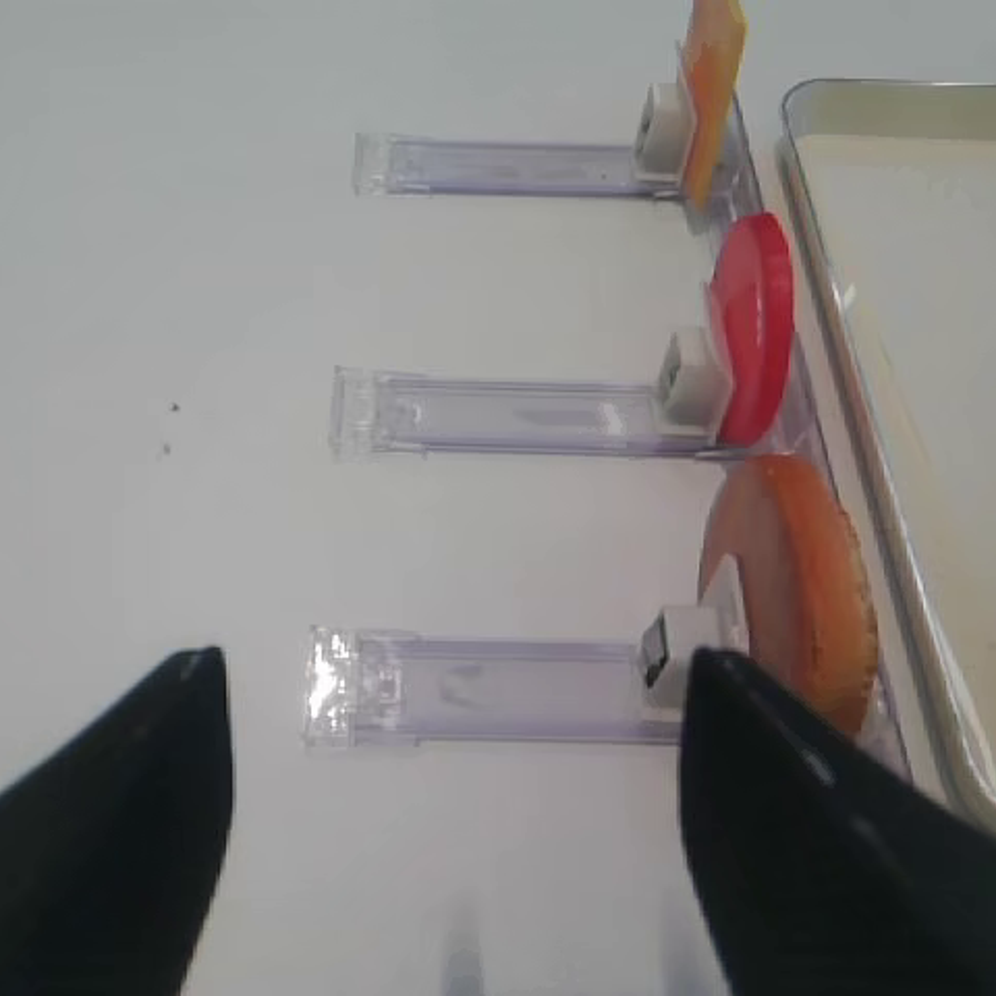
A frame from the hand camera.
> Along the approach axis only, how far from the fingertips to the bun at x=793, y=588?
4.8 inches
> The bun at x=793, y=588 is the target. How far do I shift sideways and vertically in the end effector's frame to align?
Right 3.4 inches, down 2.2 inches
